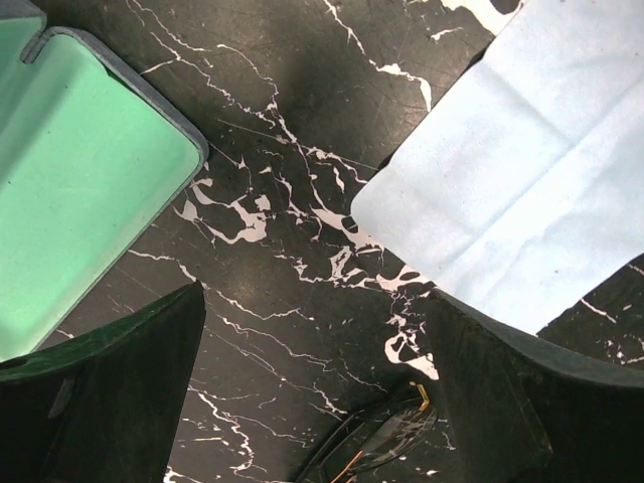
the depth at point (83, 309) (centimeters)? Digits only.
20.4
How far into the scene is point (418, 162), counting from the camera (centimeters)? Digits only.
17.2
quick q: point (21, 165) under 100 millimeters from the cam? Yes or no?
no
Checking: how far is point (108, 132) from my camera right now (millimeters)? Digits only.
161
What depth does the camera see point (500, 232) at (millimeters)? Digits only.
190
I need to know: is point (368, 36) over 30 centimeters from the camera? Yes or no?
no
